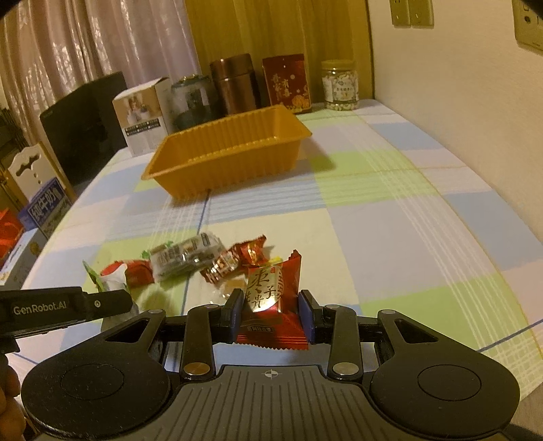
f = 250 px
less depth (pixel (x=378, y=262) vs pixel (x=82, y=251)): pixel (x=378, y=262)
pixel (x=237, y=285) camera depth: 24.7 cm
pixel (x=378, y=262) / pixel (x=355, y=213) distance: 8.4 cm
